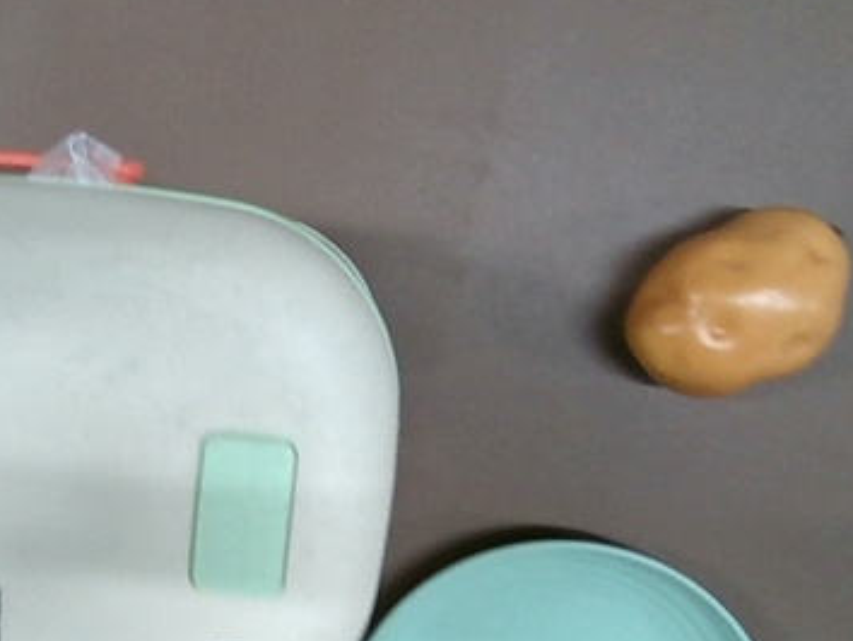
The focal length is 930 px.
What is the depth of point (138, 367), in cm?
24.5
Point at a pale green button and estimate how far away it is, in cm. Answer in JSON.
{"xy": [244, 495], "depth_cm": 24.8}
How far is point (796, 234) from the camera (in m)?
0.362
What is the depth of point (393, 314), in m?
0.424
